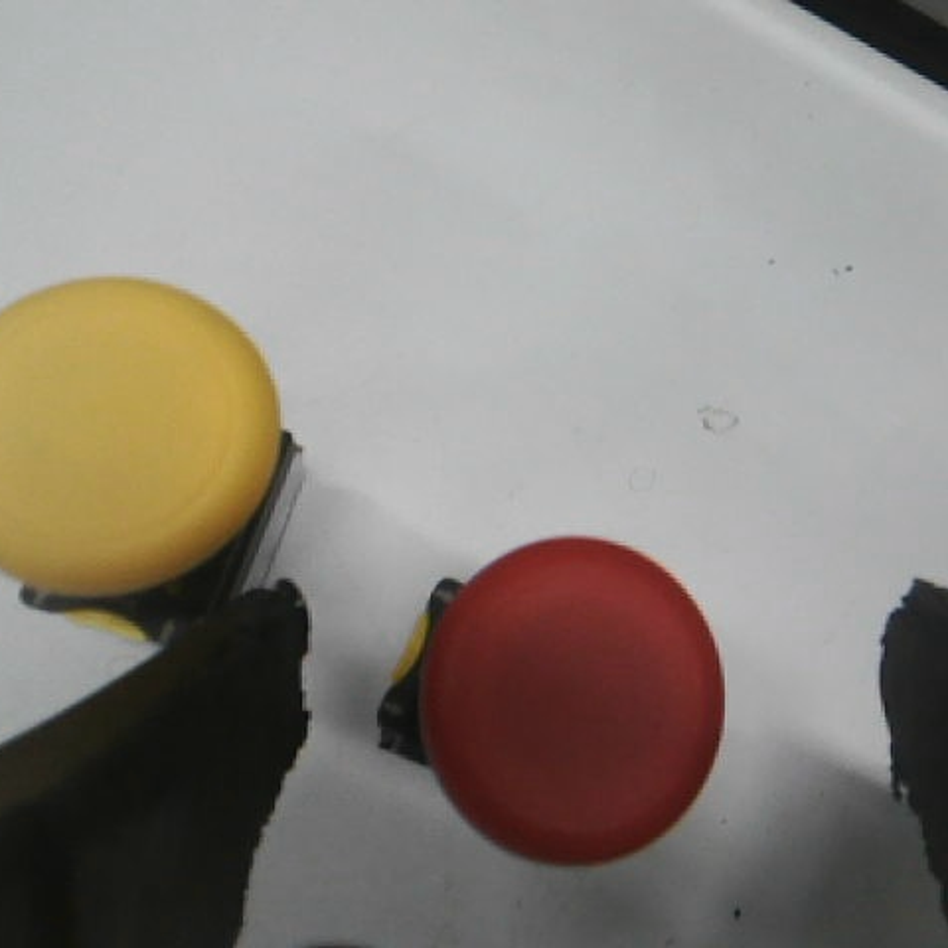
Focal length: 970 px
**For moving the round red domed button cap seen at (573,690) to the yellow button, state the direction in the image: up or down. Format: JSON**
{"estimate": "up"}

**Is the yellow button to the left or right of the round red domed button cap seen at (573,690) in the image? Format: JSON**
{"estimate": "left"}

**Is the round red domed button cap seen at (573,690) wider than 0.84 inches across? Format: JSON**
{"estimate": true}

